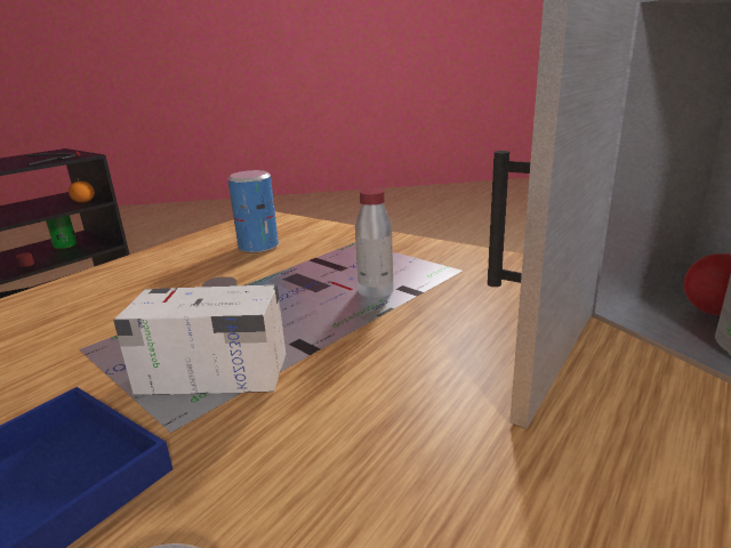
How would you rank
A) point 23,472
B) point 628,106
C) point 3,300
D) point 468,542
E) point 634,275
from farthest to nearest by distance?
1. point 3,300
2. point 634,275
3. point 628,106
4. point 23,472
5. point 468,542

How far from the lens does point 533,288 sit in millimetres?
354

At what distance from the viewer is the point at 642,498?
33.6cm

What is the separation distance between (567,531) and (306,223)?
72.6cm

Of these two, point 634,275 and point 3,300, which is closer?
point 634,275

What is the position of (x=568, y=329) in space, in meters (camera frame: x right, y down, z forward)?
(0.187, 0.051, 0.465)

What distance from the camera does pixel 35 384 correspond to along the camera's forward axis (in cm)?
49.4

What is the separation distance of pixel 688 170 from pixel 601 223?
0.141 metres

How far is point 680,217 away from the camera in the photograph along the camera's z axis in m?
0.575

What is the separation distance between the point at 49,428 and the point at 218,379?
0.141 metres

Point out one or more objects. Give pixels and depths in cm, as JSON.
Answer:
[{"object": "bottle", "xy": [374, 246], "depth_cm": 61.0}, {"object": "box", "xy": [202, 340], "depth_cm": 44.3}, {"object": "can", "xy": [254, 211], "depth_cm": 78.0}]

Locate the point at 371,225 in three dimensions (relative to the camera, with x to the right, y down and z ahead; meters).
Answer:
(0.007, -0.058, 0.602)

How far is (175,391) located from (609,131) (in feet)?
1.504

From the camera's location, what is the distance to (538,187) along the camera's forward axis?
328 millimetres

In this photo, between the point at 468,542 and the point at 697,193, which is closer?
the point at 468,542

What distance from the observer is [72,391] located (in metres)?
0.435

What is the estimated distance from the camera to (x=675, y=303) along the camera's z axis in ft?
1.887

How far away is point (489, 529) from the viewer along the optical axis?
31.9 cm
